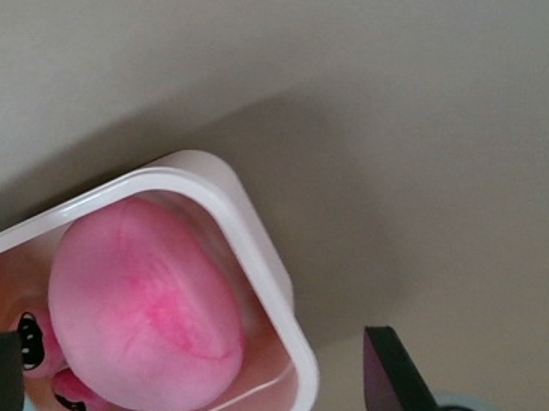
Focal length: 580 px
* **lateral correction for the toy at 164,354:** Left
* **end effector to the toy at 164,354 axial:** 0.279 metres
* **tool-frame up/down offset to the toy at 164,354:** Down 0.152 metres
